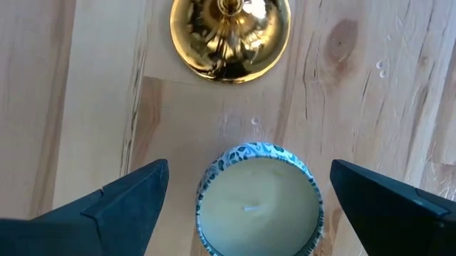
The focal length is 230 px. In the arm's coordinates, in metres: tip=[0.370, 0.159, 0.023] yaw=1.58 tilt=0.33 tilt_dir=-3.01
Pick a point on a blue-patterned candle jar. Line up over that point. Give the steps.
Blue-patterned candle jar: pixel (258, 198)
Where the gripper would land: (254, 167)
Error right in the image ≈ 0.003 m
Error up in the image ≈ -0.015 m
Image right, in the arm's axes = (cos(yaw), sin(yaw)) = (cos(1.58), sin(1.58)) = (-0.009, 1.000)
Image up, in the arm's axes = (-sin(yaw), cos(yaw)) = (-1.000, -0.009)
Move = error right · image right + error up · image up = 0.003 · (-0.009, 1.000) + (-0.015) · (-1.000, -0.009) = (0.015, 0.003) m
Target = tip + move = (0.370, 0.159) + (0.015, 0.003) = (0.385, 0.162) m
Distance to move = √(0.015² + 0.003²) = 0.015 m
Lined up to begin with (within 0.02 m)? 0.015 < 0.02, so yes
